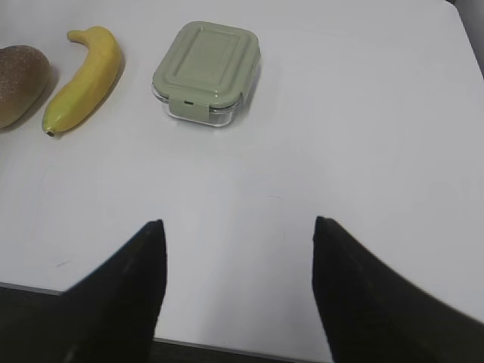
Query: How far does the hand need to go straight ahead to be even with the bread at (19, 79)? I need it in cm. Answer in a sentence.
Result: In the pointing direction, the distance still to close between the jaws and the bread at (19, 79) is 32.4 cm.
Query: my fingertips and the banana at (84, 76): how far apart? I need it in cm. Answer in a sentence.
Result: Measured at the fingertips, my distance to the banana at (84, 76) is 39.3 cm.
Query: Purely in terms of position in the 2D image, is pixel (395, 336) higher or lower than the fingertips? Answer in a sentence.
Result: In the 2D image, pixel (395, 336) appears lower than the fingertips.
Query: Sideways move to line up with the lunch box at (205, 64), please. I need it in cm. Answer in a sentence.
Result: The horizontal offset in the image from the tool tip to the lunch box at (205, 64) is 3.4 cm left.
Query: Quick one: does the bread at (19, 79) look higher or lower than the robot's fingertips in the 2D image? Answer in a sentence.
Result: In the 2D image, the bread at (19, 79) appears higher than the robot's fingertips.
